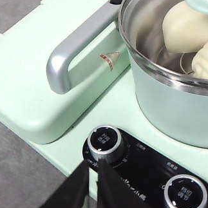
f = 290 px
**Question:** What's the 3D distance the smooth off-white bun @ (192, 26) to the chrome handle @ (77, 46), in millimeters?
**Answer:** about 112 mm

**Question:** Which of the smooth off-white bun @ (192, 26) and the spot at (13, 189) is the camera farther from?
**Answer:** the spot at (13, 189)

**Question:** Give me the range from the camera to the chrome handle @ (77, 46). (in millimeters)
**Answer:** about 287 mm

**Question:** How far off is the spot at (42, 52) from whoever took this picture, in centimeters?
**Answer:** about 34.4 cm

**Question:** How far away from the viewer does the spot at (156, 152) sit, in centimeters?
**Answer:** about 28.0 cm

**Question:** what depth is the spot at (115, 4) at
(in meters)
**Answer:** about 0.312 m

